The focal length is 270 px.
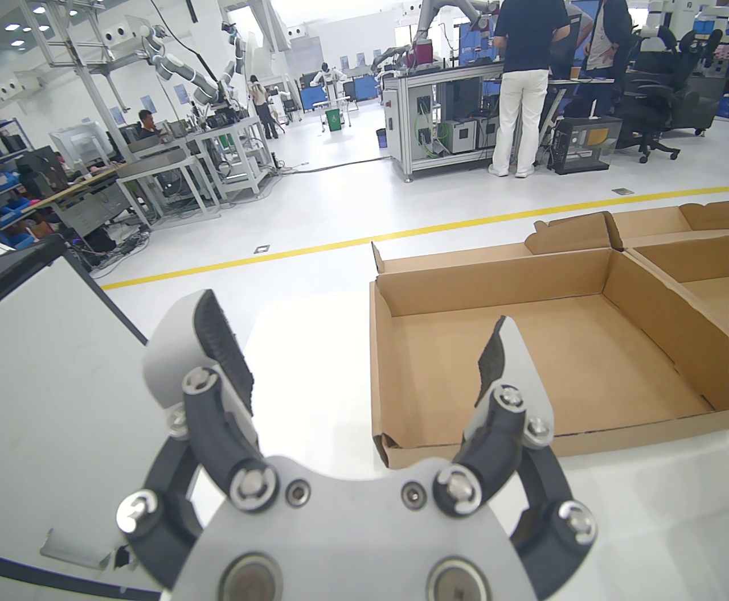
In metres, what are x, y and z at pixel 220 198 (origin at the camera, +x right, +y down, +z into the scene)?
(-1.776, -1.394, 3.532)

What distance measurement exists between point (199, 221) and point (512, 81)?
3.360m

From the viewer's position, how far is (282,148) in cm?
481.0

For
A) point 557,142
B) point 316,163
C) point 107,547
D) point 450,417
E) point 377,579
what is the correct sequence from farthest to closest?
point 316,163
point 557,142
point 107,547
point 450,417
point 377,579

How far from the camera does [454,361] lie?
32.3 cm

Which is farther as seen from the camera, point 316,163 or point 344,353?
point 316,163

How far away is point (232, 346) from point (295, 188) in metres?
3.593

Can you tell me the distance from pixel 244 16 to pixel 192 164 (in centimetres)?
420.4

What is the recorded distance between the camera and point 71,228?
8.577 feet

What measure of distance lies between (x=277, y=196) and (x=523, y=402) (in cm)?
355.8

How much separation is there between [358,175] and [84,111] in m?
4.439

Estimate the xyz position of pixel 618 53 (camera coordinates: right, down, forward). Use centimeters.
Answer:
(230.9, -220.2, 203.1)

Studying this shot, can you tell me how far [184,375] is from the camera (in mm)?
84

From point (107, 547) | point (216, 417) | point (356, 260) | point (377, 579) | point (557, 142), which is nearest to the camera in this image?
point (377, 579)

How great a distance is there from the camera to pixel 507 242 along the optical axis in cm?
181.2

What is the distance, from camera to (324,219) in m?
2.541

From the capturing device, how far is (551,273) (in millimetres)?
354

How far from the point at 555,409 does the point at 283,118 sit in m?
7.226

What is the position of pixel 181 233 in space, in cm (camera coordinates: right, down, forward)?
(-196.7, -80.8, 301.1)

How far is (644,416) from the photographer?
9.15 inches

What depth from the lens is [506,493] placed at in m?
0.216

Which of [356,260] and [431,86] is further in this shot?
[431,86]

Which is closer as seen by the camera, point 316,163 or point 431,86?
point 431,86
